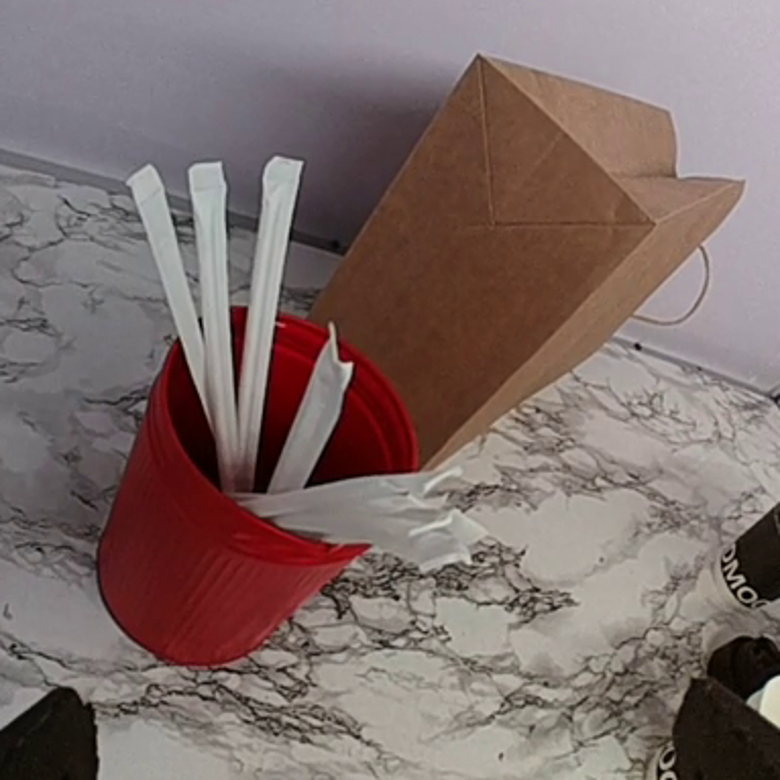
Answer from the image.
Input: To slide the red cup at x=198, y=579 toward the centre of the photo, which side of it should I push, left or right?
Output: left
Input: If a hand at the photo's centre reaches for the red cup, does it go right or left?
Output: left
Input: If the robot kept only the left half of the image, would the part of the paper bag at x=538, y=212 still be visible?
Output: no
